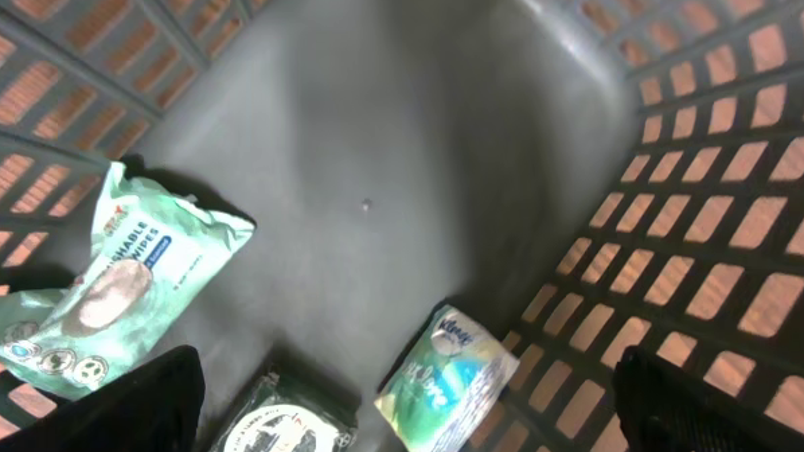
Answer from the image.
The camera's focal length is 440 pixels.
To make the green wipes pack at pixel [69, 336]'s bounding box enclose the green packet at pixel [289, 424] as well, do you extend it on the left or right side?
Right.
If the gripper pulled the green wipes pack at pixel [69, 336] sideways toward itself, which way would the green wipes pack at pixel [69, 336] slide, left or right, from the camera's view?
Right.
